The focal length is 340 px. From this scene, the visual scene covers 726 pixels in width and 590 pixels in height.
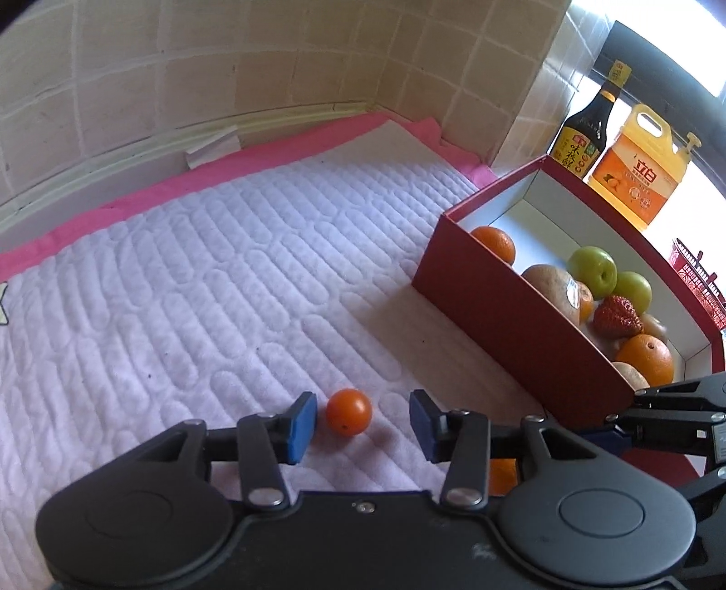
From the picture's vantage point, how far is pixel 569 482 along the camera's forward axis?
5.7 centimetres

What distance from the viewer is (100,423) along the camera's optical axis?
122 mm

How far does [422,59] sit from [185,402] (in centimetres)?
43.4

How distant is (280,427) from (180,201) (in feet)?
0.675

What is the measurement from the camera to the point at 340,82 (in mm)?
339

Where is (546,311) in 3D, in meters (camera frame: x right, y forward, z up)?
(0.101, 0.169, 0.004)

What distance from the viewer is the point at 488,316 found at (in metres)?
0.202

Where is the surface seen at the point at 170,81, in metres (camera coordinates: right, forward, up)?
(-0.165, 0.198, 0.201)

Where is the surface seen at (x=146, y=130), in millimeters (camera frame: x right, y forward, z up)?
(-192, 217, 164)

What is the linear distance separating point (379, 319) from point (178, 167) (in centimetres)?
23.2

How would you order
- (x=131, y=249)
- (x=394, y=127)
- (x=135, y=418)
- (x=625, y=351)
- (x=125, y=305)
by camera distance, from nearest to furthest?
(x=135, y=418) → (x=125, y=305) → (x=131, y=249) → (x=625, y=351) → (x=394, y=127)

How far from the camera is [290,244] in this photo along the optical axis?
0.226 metres

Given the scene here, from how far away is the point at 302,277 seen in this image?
212mm

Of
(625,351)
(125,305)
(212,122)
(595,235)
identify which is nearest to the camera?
(125,305)

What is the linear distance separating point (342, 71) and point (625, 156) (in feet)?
1.520

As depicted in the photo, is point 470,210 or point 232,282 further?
point 470,210

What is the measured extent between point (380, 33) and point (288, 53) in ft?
0.446

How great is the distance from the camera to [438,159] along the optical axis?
1.107 feet

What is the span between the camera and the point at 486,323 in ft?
0.679

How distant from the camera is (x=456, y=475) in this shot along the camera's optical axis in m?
0.068

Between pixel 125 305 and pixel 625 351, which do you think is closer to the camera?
pixel 125 305

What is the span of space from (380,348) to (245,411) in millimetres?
85
